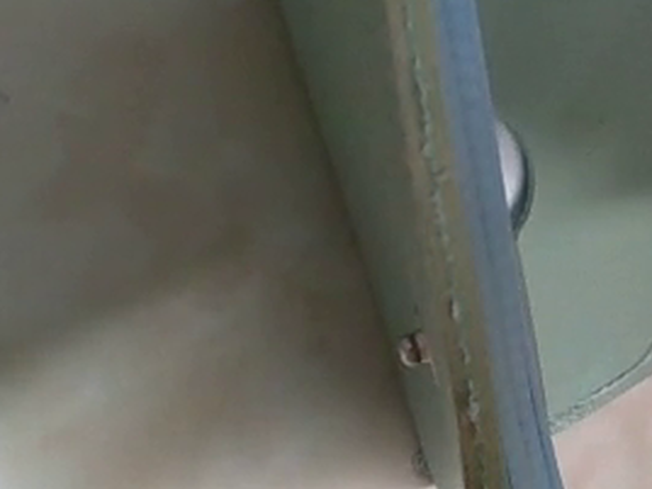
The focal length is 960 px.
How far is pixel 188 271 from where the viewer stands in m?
0.136

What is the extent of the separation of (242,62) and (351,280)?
3.8cm

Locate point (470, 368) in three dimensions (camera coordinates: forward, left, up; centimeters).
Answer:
(8.1, -1.2, -1.1)

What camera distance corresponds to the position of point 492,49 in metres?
0.155

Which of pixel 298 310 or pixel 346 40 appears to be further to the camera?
pixel 298 310

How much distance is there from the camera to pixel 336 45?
12.9 cm

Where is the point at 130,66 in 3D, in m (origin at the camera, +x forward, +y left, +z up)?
(0.129, 0.025, 0.023)

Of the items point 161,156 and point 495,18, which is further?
point 495,18

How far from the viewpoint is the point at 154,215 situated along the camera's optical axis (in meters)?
0.133

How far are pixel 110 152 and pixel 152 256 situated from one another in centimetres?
1.5

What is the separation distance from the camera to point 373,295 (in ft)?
0.507

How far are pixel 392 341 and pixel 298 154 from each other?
3.5 centimetres

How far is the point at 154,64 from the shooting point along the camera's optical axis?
0.131 meters

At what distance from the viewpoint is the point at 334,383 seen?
15.3cm

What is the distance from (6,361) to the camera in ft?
0.401

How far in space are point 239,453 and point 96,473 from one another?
0.022 m

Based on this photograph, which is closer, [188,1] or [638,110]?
[188,1]

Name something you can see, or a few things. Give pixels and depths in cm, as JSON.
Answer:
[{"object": "grey-green card holder", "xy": [572, 91], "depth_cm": 16.4}]
